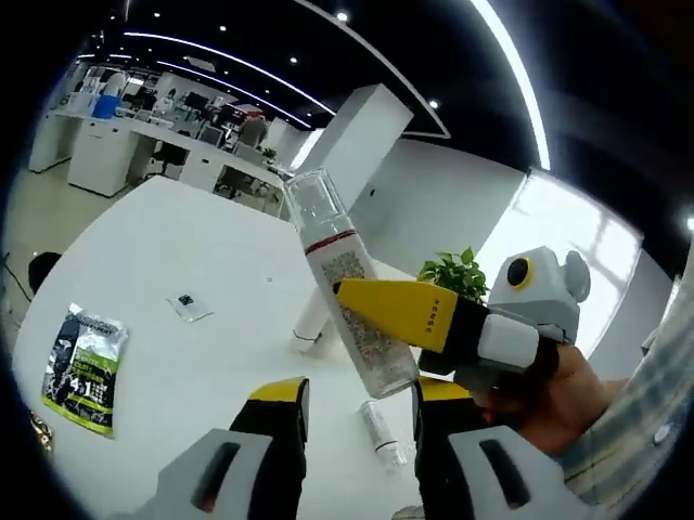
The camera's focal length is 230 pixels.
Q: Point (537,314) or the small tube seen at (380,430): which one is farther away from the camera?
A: small tube seen at (380,430)
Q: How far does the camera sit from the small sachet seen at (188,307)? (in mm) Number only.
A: 293
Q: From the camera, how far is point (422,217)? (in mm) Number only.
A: 2939
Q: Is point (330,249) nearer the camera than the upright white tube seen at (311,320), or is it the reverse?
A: point (330,249)
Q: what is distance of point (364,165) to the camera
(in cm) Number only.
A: 265.3
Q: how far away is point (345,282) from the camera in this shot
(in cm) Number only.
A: 9.4
